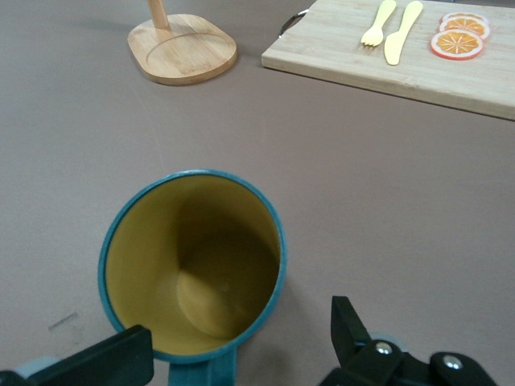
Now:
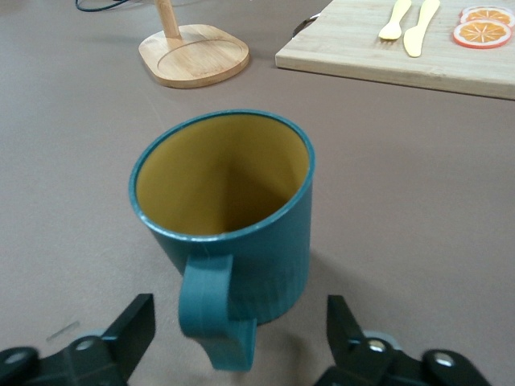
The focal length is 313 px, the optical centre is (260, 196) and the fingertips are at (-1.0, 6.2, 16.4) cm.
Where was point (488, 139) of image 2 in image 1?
[450, 152]
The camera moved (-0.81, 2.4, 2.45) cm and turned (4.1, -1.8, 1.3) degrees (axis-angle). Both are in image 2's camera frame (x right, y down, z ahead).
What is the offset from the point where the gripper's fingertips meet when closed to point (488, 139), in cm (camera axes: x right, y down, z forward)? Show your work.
In image 1: (450, 152)
Lens distortion: small
With the camera's turn undone = (450, 152) rotated by (-4.1, 1.8, -1.3) degrees = (461, 170)
Disparity in y = 170 - 139 = 31 px
Pixels from centre = 170 - 196 = -26 px
Depth = (focal length * move down - pixels from centre * move ahead) / disparity = (313 * 2.4 - (-26) * 2.45) / 31 = (751.2 - (-63.7)) / 31 = 814.9 / 31 = 26.3 cm
Right of the camera ~ 19.4 cm
Down from the camera ~ -4.8 cm
Offset = (right, down, depth) - fingertips = (19.4, -4.8, 26.3) - (-1.0, 6.2, 16.4) = (20.4, -11.0, 9.9) cm
Between the fingers? no
